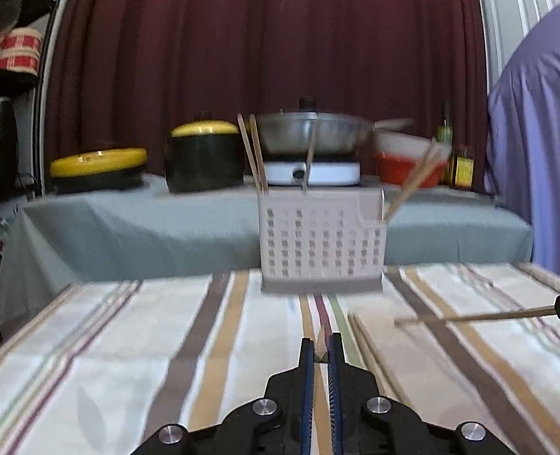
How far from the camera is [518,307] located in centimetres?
34.7

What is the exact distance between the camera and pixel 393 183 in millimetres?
728

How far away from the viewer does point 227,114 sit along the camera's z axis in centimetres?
106.5

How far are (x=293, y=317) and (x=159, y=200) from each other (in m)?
0.451

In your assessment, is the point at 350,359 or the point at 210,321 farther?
the point at 210,321

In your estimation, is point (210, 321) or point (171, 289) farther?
point (171, 289)

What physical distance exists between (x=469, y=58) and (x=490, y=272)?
0.831m

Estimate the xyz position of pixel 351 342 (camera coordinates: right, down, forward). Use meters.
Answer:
(0.076, 0.125, 0.306)

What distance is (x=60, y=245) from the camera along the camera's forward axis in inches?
23.77

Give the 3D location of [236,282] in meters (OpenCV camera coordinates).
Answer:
(-0.070, 0.088, 0.481)

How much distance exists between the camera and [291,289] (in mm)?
436

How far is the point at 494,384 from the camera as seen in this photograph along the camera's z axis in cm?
20.6

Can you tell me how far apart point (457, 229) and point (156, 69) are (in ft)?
3.693

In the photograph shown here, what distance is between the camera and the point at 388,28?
3.105ft

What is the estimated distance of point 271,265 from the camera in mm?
434

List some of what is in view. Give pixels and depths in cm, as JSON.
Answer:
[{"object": "white perforated utensil holder", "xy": [321, 241], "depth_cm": 41.8}, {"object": "striped tablecloth", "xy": [118, 360], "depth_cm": 27.5}]

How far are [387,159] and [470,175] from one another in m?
0.248

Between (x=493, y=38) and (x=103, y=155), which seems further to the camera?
(x=493, y=38)
